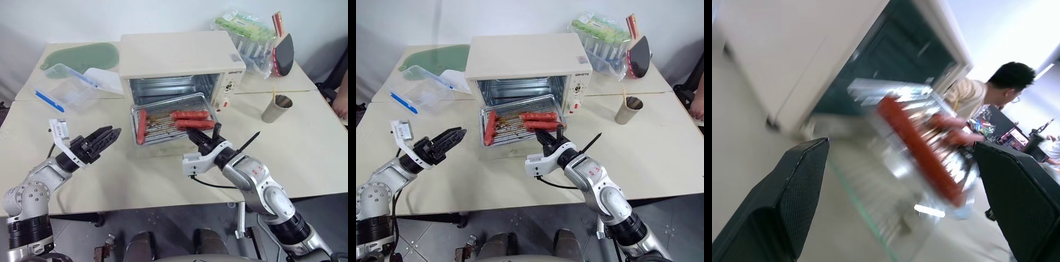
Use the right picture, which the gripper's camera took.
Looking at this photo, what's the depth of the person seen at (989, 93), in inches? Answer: 47.5 in
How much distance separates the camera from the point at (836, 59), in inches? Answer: 6.6 in
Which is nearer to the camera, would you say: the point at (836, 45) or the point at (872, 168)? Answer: the point at (836, 45)
